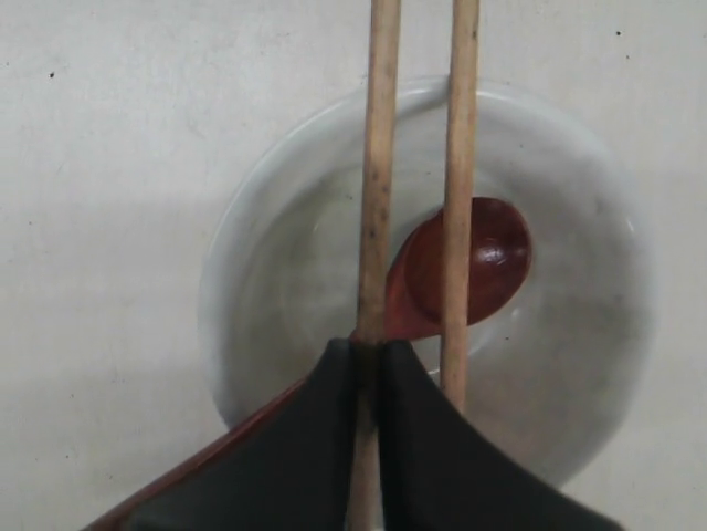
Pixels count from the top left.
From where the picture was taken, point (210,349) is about 148 mm away.
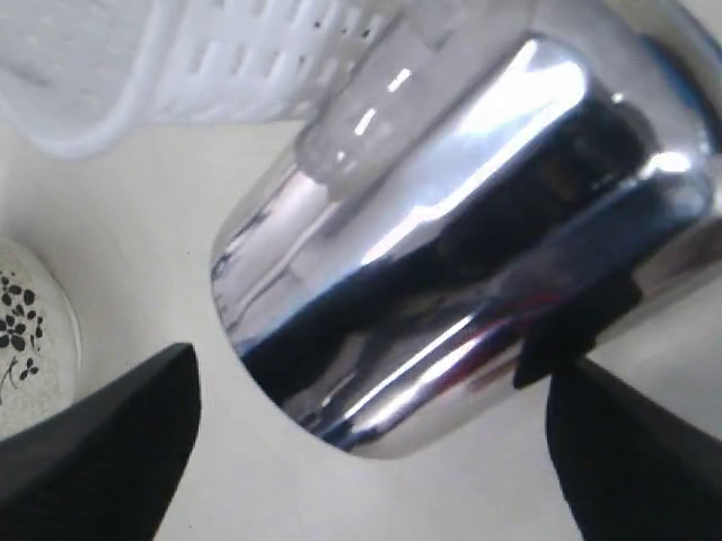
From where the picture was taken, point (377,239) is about 81 mm away.
